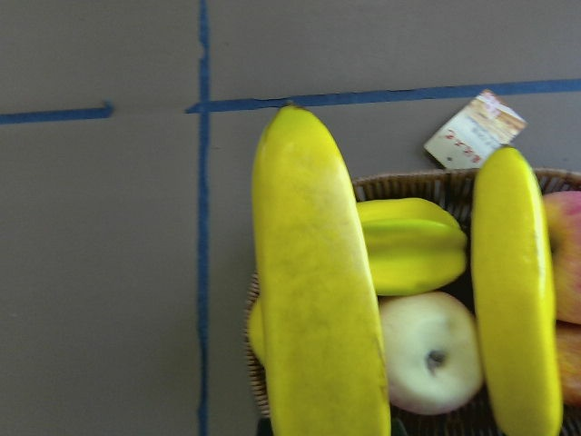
[INFO] greater camera distance (pixel 499,278, pixel 211,278): Pixel 211,278.
[INFO] pixel 2,279 range from camera: 380 mm.
[INFO] pixel 140,298 z-depth: 361 mm.
[INFO] pixel 153,338 distance to camera: 355 mm.
[INFO] pixel 96,30 depth value: 395 mm.
[INFO] camera range to pixel 125,31: 391 mm.
